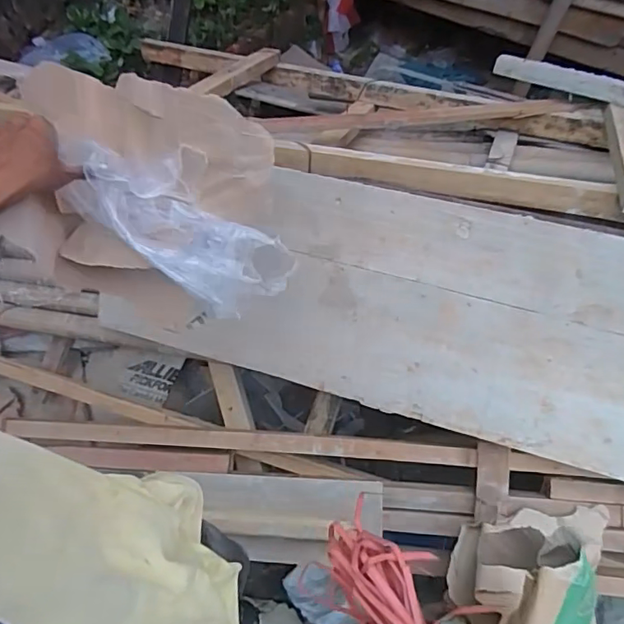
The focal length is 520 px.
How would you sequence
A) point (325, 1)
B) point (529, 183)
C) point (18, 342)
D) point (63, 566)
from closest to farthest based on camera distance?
point (63, 566)
point (529, 183)
point (18, 342)
point (325, 1)

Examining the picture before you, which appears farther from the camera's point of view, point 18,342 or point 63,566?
point 18,342

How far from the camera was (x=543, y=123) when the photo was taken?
1.290m

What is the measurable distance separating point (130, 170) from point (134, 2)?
200.2 cm

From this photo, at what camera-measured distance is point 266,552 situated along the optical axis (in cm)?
104.3

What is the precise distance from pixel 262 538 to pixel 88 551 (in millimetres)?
717

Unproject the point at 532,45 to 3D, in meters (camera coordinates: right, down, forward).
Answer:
(0.847, -1.023, 1.941)

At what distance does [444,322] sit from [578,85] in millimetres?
768

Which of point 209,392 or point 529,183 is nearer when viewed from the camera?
point 529,183

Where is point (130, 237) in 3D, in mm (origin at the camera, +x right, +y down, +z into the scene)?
(-234, -97, 679)

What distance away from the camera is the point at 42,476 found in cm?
37.0

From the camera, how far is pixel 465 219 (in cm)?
92.0

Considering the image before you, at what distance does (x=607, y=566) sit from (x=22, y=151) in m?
1.168

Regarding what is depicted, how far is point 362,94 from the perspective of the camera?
1.483m

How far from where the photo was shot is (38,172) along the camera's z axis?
570 millimetres

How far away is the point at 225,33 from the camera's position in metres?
2.269

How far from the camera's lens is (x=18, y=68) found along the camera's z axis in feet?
6.601

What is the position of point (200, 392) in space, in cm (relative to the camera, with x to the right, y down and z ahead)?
(-30.6, 22.2, 144.4)

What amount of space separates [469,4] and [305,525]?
198.4 cm

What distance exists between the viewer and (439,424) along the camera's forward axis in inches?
38.48

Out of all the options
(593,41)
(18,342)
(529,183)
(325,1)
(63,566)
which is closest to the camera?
(63,566)

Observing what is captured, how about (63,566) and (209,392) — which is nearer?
(63,566)

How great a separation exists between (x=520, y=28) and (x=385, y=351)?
167.3 centimetres
